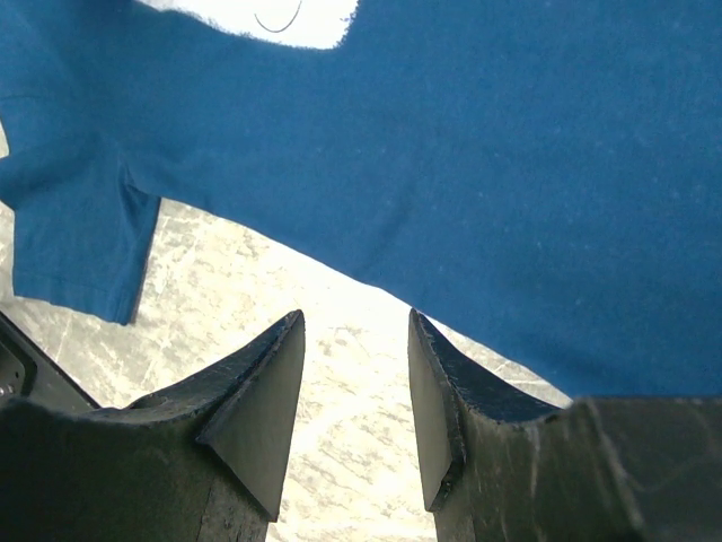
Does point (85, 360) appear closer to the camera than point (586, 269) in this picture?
No
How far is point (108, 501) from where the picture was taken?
I'd say 4.7 centimeters.
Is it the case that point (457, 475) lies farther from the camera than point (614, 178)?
No
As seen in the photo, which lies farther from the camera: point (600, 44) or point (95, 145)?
Probably point (95, 145).
